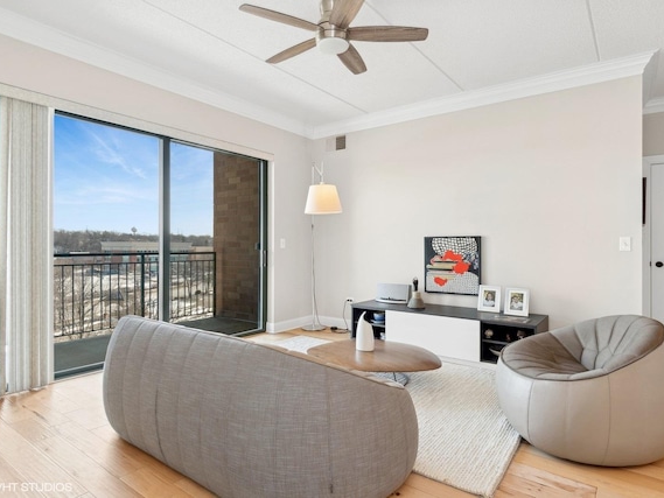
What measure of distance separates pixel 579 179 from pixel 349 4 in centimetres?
270

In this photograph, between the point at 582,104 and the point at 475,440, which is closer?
the point at 475,440

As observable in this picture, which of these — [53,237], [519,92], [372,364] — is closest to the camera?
[372,364]

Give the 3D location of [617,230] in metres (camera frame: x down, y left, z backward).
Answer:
(-0.16, -2.51, -3.26)

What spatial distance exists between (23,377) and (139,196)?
1983 millimetres

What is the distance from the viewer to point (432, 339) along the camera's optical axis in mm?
3666

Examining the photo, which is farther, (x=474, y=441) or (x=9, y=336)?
(x=9, y=336)

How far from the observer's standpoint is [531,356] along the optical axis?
7.74 feet

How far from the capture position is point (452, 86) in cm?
383

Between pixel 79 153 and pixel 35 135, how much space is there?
1.10 m

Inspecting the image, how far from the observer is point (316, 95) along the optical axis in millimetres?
4128

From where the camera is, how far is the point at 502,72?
3.50m

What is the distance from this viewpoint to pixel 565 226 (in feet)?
11.5

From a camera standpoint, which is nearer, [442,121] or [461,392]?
[461,392]

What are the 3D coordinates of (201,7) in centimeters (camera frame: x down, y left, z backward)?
(-162, 87, -263)

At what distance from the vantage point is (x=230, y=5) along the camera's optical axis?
2600 millimetres

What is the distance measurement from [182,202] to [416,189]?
8.43 feet

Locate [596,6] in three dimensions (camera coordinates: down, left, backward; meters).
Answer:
(-1.62, -1.78, -2.49)

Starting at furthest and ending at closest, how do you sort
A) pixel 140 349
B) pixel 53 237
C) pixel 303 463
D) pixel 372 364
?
pixel 53 237, pixel 372 364, pixel 140 349, pixel 303 463

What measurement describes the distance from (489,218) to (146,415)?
3437mm

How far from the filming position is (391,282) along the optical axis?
15.2 feet

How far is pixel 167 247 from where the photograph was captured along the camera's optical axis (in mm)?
3863

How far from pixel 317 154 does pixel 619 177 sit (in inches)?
136
